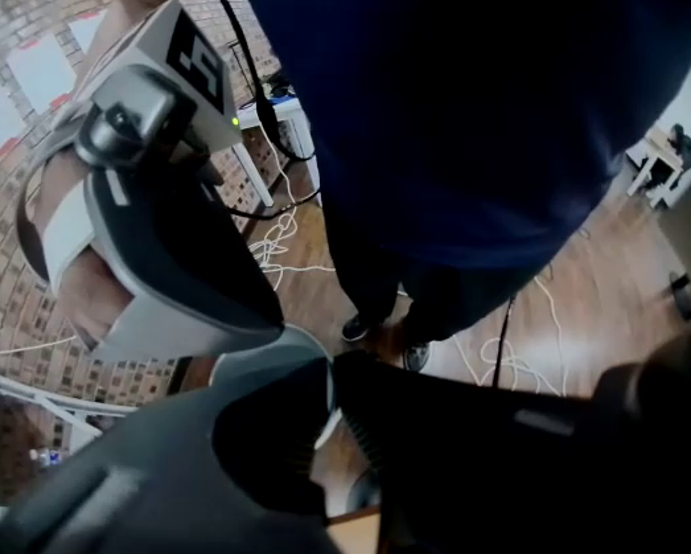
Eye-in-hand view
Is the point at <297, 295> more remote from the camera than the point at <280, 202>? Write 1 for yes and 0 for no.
0
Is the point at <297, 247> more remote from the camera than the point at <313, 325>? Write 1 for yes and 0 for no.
1
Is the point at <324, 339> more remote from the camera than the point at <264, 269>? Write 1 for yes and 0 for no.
0
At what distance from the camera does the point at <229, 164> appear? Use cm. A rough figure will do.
Approx. 96 centimetres
